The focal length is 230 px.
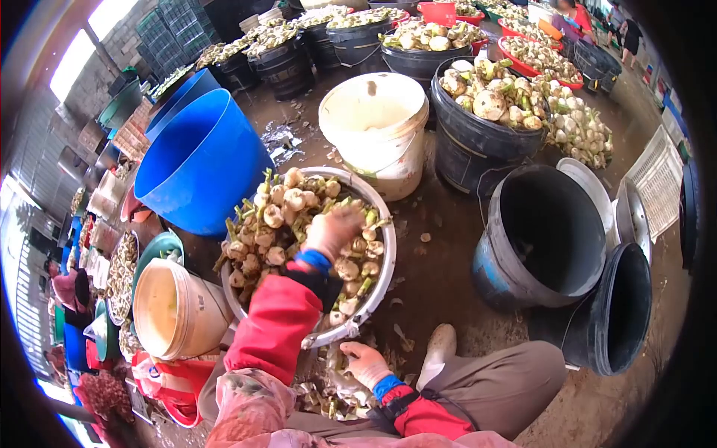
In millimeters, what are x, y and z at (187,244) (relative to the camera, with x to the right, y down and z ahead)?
(-860, 137, 997)

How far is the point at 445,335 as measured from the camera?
1.795 ft

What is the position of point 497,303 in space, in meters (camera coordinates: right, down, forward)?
(0.454, 0.259, 0.557)

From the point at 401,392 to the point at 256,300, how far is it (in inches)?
11.82

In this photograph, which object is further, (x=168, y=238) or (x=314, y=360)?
(x=168, y=238)

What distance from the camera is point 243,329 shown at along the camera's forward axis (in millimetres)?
276

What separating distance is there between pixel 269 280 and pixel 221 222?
540 mm

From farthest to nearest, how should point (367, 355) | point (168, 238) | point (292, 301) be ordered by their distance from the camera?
point (168, 238) > point (367, 355) > point (292, 301)

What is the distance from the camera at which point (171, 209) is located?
0.65 meters

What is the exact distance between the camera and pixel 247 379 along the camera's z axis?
20.1 cm

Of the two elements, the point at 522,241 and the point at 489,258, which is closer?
the point at 489,258

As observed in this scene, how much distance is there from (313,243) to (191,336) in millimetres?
447

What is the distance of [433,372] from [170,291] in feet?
2.58

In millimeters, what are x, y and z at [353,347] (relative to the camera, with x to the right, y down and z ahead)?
(9, 275, 434)

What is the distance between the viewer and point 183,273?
505 mm

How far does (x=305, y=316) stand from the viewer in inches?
11.57

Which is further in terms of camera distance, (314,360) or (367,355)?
(314,360)

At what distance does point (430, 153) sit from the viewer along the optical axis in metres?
0.89

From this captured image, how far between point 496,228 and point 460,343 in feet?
1.33

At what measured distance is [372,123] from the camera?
753 millimetres

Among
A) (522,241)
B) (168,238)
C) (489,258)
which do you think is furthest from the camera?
(168,238)

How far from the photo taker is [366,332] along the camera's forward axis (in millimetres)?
624

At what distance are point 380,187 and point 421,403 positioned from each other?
2.063 ft
